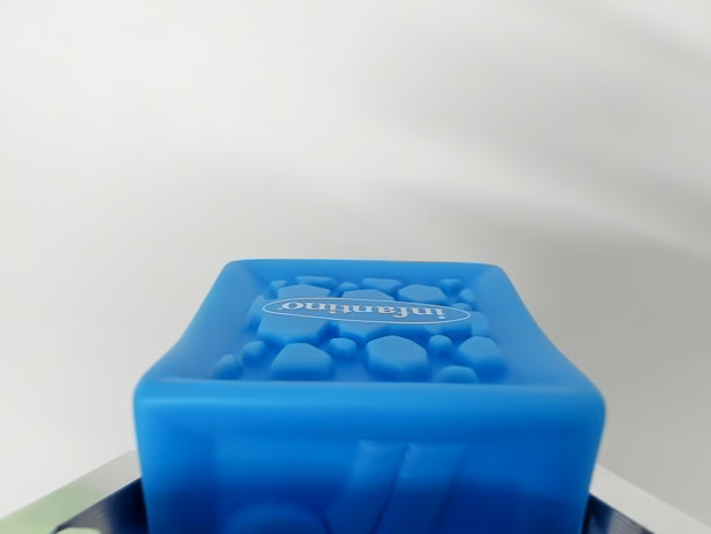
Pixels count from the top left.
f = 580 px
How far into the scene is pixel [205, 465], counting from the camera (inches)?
2.8in

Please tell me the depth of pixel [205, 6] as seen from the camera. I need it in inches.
8.5in

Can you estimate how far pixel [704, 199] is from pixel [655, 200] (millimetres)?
20mm

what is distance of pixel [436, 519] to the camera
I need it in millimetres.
74mm

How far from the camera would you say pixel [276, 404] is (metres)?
0.069m

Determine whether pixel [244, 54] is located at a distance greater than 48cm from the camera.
no

